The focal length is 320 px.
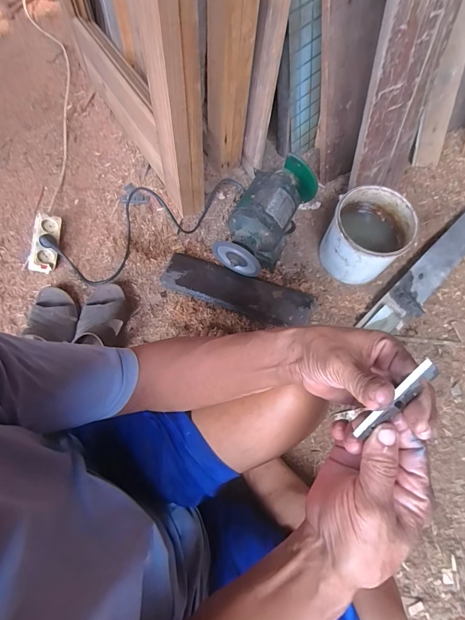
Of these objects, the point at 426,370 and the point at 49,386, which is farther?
the point at 49,386

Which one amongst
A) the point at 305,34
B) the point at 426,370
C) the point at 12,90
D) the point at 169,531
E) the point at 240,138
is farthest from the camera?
the point at 12,90

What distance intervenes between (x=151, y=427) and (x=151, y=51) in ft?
2.12

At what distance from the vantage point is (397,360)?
10.82 inches

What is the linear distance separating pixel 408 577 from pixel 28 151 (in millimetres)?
1470

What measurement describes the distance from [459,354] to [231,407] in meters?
0.65

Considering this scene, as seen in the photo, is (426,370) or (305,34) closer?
(426,370)

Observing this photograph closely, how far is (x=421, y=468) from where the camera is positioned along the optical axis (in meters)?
0.25

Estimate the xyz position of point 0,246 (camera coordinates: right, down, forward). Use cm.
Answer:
(-64.8, -18.3, 92.4)

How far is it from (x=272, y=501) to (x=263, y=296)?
0.41 meters

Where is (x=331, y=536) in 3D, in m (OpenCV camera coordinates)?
(0.075, 0.167, 0.250)

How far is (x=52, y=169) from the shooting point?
3.319ft

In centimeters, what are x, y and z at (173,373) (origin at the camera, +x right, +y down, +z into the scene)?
(-6.8, 7.2, 38.8)

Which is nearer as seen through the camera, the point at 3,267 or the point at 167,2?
the point at 167,2

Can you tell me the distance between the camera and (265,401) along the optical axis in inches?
14.57

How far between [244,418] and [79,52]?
1318 mm

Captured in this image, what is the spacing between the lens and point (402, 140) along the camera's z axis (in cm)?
73.9

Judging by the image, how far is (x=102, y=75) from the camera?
969mm

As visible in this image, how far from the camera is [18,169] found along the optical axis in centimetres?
102.2

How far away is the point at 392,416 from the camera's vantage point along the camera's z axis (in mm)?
256

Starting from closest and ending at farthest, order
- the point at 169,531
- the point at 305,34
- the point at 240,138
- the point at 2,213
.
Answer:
the point at 169,531
the point at 305,34
the point at 240,138
the point at 2,213

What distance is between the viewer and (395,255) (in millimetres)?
642

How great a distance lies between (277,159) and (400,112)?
1.274 ft
